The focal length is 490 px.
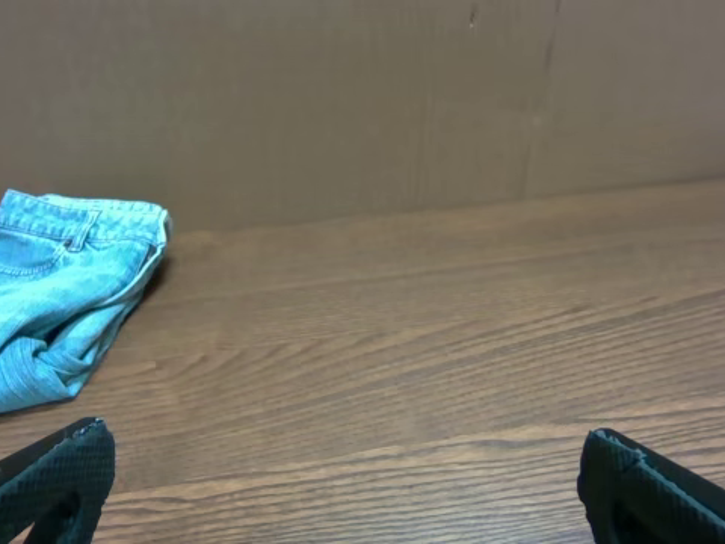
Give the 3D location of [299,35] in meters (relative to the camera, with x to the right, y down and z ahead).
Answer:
(-0.065, -0.243, 0.503)

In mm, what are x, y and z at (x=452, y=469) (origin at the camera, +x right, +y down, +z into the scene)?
(53, 117, 292)

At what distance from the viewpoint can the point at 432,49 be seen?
0.538 meters

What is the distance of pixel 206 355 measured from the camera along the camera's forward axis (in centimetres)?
38.8

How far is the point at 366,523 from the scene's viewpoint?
0.262 metres

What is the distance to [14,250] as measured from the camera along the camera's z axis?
46.9 cm

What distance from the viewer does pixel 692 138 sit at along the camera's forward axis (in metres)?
0.677

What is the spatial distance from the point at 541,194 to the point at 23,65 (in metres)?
0.613

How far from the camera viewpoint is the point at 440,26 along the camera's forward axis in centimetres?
52.8

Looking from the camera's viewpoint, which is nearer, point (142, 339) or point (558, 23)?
point (142, 339)

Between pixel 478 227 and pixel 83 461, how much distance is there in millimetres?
544

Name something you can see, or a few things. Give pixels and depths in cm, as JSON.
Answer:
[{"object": "wooden table", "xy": [470, 348], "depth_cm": 39.0}, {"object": "brown cardboard wall", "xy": [320, 106], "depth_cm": 54.5}]

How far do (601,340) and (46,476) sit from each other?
404 mm

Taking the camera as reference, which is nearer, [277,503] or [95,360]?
[277,503]

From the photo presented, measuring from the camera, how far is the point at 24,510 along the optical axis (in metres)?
0.070

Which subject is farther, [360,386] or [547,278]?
[547,278]

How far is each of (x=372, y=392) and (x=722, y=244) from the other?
1.460 ft

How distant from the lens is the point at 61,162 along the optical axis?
519mm
